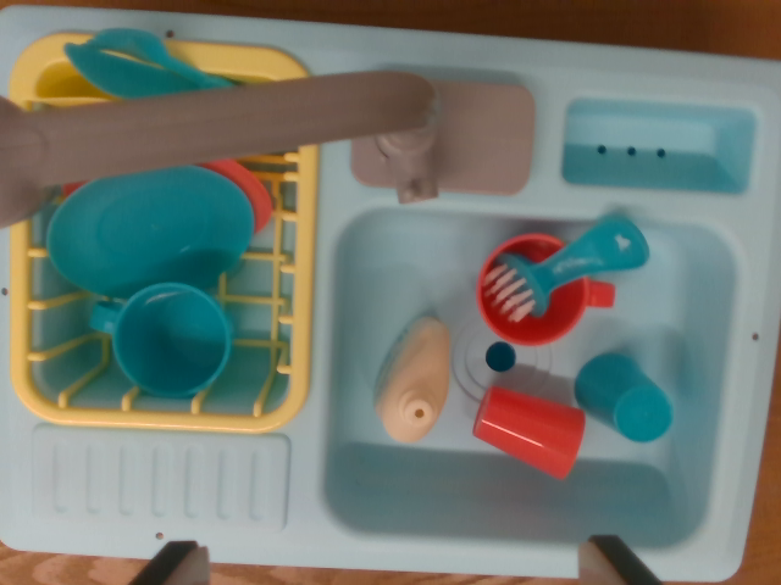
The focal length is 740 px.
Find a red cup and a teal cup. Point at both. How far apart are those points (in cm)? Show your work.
Red cup: pixel (538, 432), depth ≈ 40.5 cm
Teal cup: pixel (172, 334), depth ≈ 41.6 cm
Gap in the image plane ≈ 20.8 cm
Depth gap = 41.6 - 40.5 = 1.1 cm
Straight-line distance = √(gap in the image plane² + depth gap²) = √(20.8² + 1.1²) = 20.8 cm
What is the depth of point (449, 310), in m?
0.429
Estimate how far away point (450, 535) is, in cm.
39.2
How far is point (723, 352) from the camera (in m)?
0.385
